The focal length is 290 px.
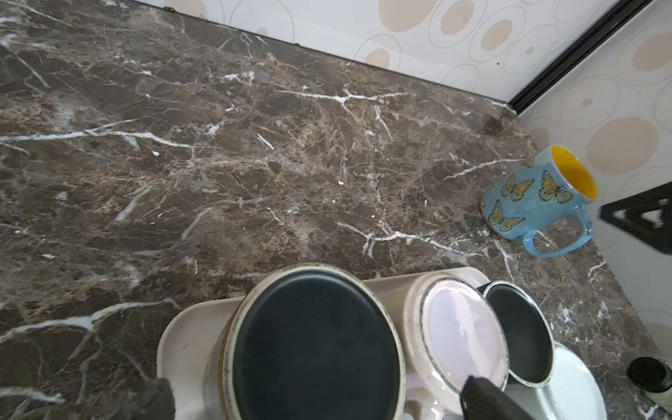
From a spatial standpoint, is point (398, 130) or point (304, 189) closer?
point (304, 189)

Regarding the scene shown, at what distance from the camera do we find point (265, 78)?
40.8 cm

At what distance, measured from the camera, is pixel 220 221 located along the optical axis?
0.918ft

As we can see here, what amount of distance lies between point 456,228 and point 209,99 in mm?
366

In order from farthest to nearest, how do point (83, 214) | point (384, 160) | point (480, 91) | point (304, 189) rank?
1. point (480, 91)
2. point (384, 160)
3. point (304, 189)
4. point (83, 214)

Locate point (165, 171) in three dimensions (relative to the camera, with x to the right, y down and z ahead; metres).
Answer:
(-0.168, -0.035, 0.280)

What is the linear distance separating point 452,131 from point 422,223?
23.4cm

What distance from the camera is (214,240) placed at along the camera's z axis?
268mm

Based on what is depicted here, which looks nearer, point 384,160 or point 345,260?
point 345,260

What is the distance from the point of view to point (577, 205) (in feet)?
1.28

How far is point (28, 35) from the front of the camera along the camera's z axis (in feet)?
0.94

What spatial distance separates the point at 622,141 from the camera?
2.066ft

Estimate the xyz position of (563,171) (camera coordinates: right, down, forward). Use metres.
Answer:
(0.322, -0.049, 0.439)

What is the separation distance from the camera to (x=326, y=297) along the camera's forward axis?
0.538 feet

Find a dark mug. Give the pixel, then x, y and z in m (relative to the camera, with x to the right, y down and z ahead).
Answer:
[312, 376], at (-0.012, 0.079, 0.142)

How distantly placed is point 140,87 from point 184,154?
0.09m

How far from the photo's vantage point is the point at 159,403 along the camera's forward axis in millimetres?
79

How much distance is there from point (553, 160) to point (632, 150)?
381mm
